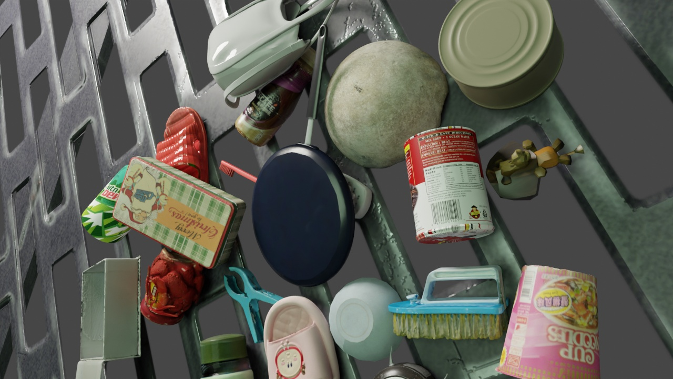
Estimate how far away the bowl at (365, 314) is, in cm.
61.3
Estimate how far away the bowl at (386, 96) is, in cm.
63.8
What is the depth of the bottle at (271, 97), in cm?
73.4
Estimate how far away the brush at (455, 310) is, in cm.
55.1
